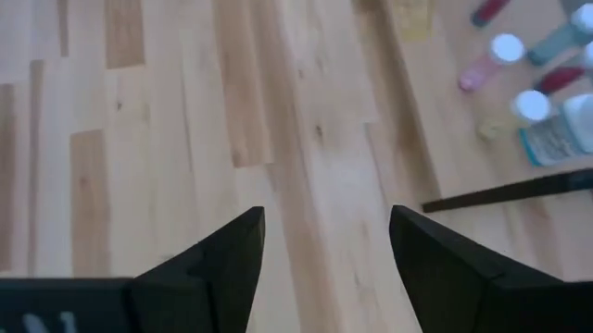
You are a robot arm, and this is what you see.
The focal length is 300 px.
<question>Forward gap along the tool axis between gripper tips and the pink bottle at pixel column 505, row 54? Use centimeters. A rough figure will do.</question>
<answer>18</answer>
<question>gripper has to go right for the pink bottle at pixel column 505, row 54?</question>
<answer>yes</answer>
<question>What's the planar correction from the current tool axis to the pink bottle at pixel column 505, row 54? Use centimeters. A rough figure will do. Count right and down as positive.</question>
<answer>(16, -6)</answer>
